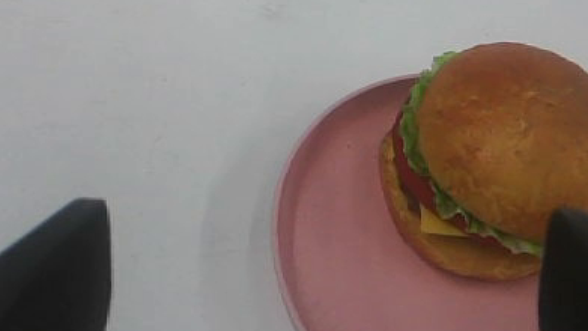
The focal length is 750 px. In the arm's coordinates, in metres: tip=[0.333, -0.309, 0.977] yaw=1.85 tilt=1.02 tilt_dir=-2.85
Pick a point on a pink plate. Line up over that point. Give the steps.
Pink plate: pixel (366, 307)
Going straight down, the gripper lands: below the picture
Offset right in the picture ≈ 0.019 m
Offset up in the picture ≈ 0.078 m
Picture right, in the arm's axes = (cos(yaw), sin(yaw)) = (cos(1.85), sin(1.85)) = (-0.276, 0.961)
Picture up, in the arm's axes = (-sin(yaw), cos(yaw)) = (-0.961, -0.276)
Move = offset right × picture right + offset up × picture up = 0.019 × (-0.276, 0.961) + 0.078 × (-0.961, -0.276) = (-0.080, -0.003) m
New position = tip + move = (0.333, -0.309) + (-0.080, -0.003) = (0.253, -0.312) m
Distance to move = √((-0.080)² + (-0.003)²) = 0.080 m
Already lined up (within 0.02 m)? 0.080 ≥ 0.02, so no
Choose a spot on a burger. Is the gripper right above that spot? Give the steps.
Burger: pixel (510, 157)
Going straight down, the gripper lands: below the picture
Offset right in the picture ≈ 0.079 m
Offset up in the picture ≈ 0.117 m
Picture right, in the arm's axes = (cos(yaw), sin(yaw)) = (cos(1.85), sin(1.85)) = (-0.276, 0.961)
Picture up, in the arm's axes = (-sin(yaw), cos(yaw)) = (-0.961, -0.276)
Move = offset right × picture right + offset up × picture up = 0.079 × (-0.276, 0.961) + 0.117 × (-0.961, -0.276) = (-0.134, 0.044) m
New position = tip + move = (0.333, -0.309) + (-0.134, 0.044) = (0.199, -0.265) m
Distance to move = √((-0.134)² + 0.044²) = 0.141 m
Lined up (within 0.02 m)? 0.141 ≥ 0.02, so no
